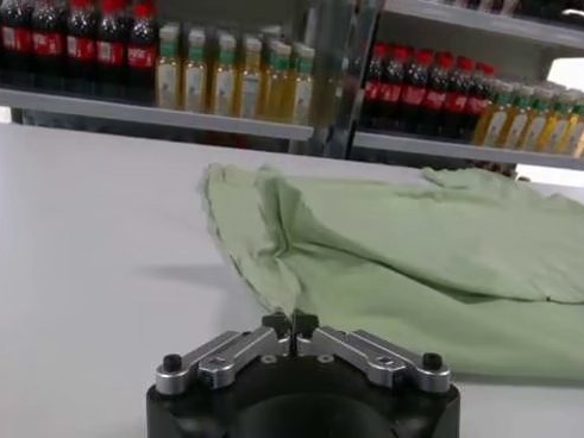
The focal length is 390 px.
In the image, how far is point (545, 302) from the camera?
332mm

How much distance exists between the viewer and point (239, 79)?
104.2cm

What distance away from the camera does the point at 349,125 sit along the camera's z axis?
104.5cm

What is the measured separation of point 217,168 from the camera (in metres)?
0.450

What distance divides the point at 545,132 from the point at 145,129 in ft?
4.204

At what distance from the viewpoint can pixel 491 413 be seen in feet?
0.719

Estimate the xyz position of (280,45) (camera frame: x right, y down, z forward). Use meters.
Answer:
(-0.034, -0.460, 1.049)

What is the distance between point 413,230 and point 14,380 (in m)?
0.355

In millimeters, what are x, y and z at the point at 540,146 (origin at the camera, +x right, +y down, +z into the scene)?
(810, -235, 1336)

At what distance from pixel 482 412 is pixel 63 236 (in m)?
0.303

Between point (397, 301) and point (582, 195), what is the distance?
56.5cm

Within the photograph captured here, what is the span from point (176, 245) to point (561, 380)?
0.911ft

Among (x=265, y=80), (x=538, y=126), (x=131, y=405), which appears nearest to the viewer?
(x=131, y=405)

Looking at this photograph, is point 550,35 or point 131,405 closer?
point 131,405

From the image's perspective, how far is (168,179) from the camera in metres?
0.421

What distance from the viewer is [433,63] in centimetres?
118.7

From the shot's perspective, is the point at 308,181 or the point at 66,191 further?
the point at 308,181

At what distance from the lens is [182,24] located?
1132 millimetres

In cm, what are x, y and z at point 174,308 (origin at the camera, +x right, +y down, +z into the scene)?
(-7.5, 5.7, 24.3)

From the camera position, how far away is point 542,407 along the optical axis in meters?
0.230

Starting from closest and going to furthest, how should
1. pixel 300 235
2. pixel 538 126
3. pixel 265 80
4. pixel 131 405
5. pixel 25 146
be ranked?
pixel 131 405
pixel 300 235
pixel 25 146
pixel 265 80
pixel 538 126

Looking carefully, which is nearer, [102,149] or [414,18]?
[102,149]

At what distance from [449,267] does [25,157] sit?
1.446 ft
